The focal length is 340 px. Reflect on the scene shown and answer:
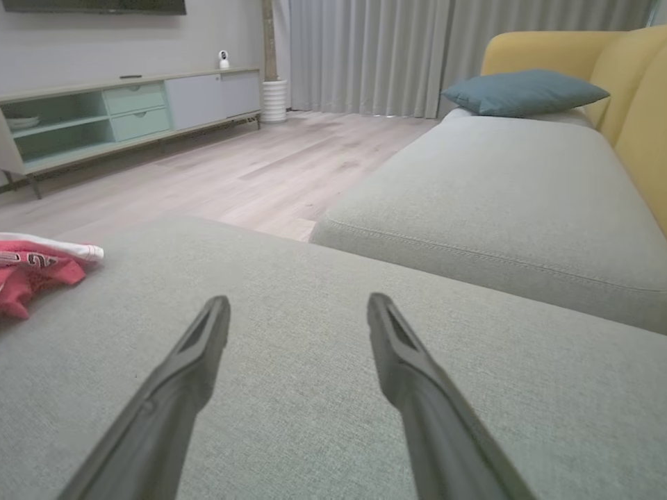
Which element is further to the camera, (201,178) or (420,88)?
(420,88)

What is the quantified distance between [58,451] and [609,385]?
0.389 meters

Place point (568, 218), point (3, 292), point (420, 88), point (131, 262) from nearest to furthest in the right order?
1. point (3, 292)
2. point (131, 262)
3. point (568, 218)
4. point (420, 88)

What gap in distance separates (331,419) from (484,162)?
2.412 ft

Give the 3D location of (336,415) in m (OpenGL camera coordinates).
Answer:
(0.002, -0.111, -0.222)

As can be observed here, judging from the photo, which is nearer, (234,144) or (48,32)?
(48,32)

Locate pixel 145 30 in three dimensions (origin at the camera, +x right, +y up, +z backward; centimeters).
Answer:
(-130.9, 153.8, -233.2)

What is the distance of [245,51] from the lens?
3213 mm

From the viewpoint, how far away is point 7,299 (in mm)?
294

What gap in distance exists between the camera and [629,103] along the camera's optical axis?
123.3 cm

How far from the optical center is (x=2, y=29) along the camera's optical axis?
1608 mm

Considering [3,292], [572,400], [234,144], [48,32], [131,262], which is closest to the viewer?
[572,400]

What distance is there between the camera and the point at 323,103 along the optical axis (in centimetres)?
397.7

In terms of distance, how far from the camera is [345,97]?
3.838 meters

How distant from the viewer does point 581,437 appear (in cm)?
21.5

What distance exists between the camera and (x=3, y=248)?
0.306m

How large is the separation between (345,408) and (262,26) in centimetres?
383.8

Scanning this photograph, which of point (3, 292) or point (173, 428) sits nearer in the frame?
point (173, 428)

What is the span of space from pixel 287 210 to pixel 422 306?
1240 millimetres

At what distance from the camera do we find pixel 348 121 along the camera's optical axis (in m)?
3.483

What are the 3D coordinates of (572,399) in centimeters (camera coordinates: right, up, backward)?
(16.4, -10.3, -24.1)

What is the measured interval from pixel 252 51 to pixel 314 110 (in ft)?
3.217

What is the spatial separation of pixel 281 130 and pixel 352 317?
3.051m
